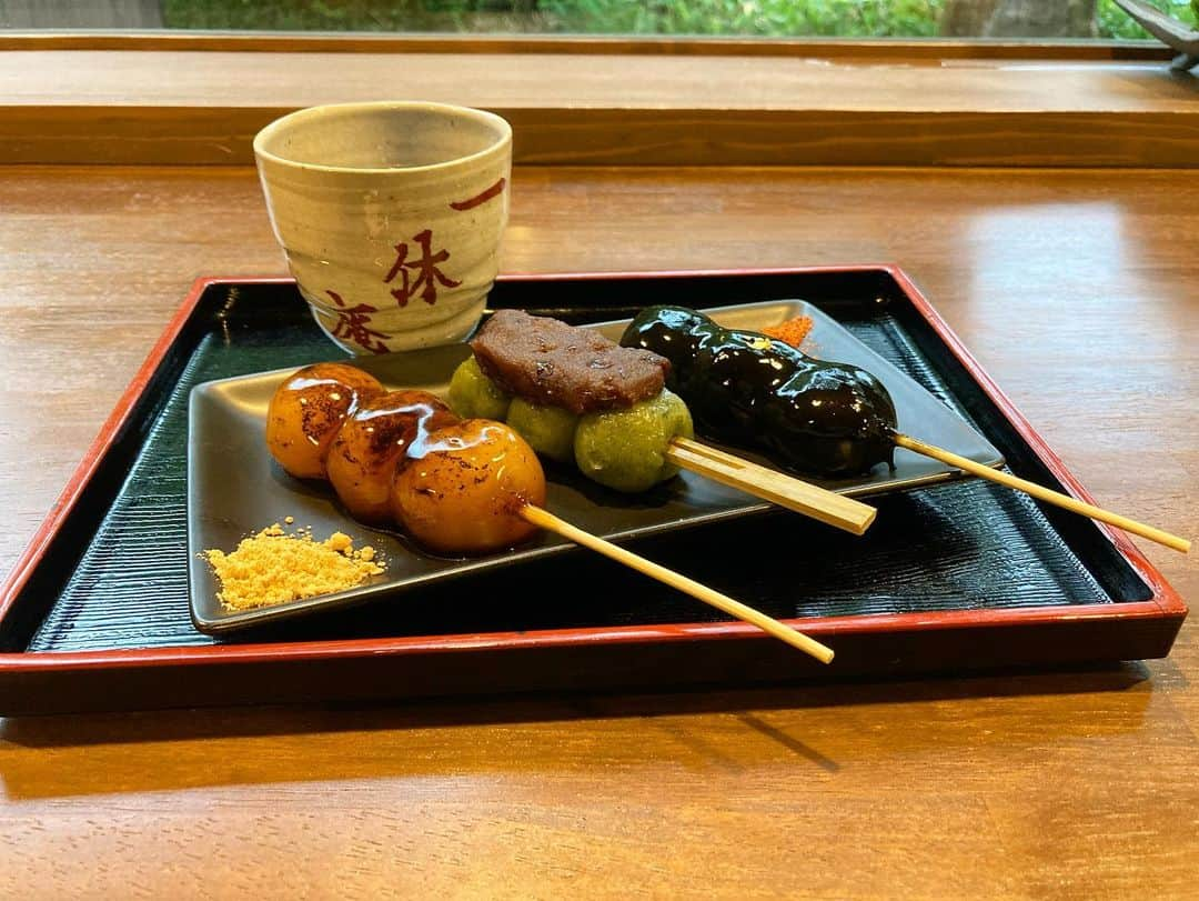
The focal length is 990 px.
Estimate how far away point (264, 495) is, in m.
0.255
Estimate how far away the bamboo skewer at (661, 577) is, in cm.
20.6
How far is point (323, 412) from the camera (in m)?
0.261
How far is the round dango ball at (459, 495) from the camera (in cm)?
23.0
